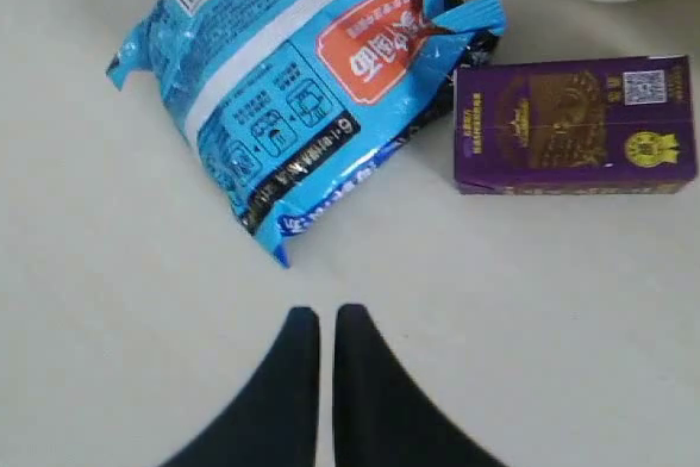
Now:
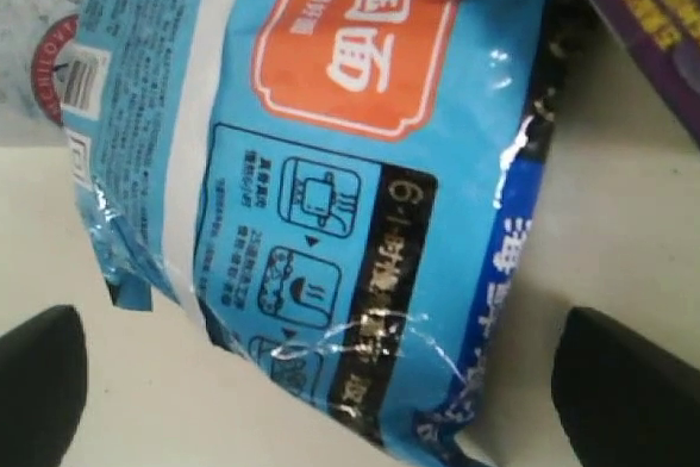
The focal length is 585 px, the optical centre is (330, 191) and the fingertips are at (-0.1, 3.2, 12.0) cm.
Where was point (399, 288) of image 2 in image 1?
[316, 160]
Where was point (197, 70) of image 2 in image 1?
[294, 11]
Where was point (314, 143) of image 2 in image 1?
[325, 81]
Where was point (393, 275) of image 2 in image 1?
[318, 154]
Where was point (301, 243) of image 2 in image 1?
[287, 116]
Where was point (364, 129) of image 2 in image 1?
[348, 90]
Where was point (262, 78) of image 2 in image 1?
[323, 39]
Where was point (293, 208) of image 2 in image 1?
[295, 100]
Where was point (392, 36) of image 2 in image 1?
[381, 65]
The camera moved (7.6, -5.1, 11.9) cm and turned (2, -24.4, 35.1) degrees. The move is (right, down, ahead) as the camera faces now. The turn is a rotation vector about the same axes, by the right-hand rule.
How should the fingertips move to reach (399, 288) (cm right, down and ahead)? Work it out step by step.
Match in image 1: (316, 160)
Lens distortion: small
Without the rotation = (316, 160) rotated by (-2, 24.4, -35.1) degrees = (551, 114)
Parallax in y = 114 - 288 = -174 px
Pixels from centre = 114 - 191 = -77 px
Depth = (focal length * move down - pixels from centre * move ahead) / parallax = (585 * (-5.1) - (-77) * 11.9) / (-174) = (-2983.5 - (-916.3)) / (-174) = -2067.2 / (-174) = 11.9 cm
Right of the camera = (x - centre x) * depth / focal length = (399 - 330) * 11.9 / 585 = 1.4 cm
Down from the camera = (y - centre y) * depth / focal length = (288 - 191) * 11.9 / 585 = 2.0 cm
From the fingertips = (right, down, depth) - fingertips = (1.4, 2.0, 11.9) - (-0.1, 3.2, 12.0) = (1.5, -1.2, -0.1) cm
Between the fingers? maybe
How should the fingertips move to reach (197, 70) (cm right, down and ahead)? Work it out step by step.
Match in image 1: (294, 11)
Lens distortion: small
Without the rotation = (294, 11) rotated by (-2, 24.4, -35.1) degrees = (439, 6)
Parallax in x = 439 - 197 = 242 px
Pixels from centre = 439 - 330 = 109 px
Depth = (focal length * move right - pixels from centre * move ahead) / parallax = (585 * 7.6 - 109 * 11.9) / 242 = (4446 - 1297.1) / 242 = 3148.9 / 242 = 13.0 cm
Right of the camera = (x - centre x) * depth / focal length = (197 - 330) * 13.0 / 585 = -3.0 cm
Down from the camera = (y - centre y) * depth / focal length = (70 - 191) * 13.0 / 585 = -2.7 cm
From the fingertips = (right, down, depth) - fingertips = (-3.0, -2.7, 13.0) - (-0.1, 3.2, 12.0) = (-2.9, -5.9, 1.0) cm
Between the fingers? no
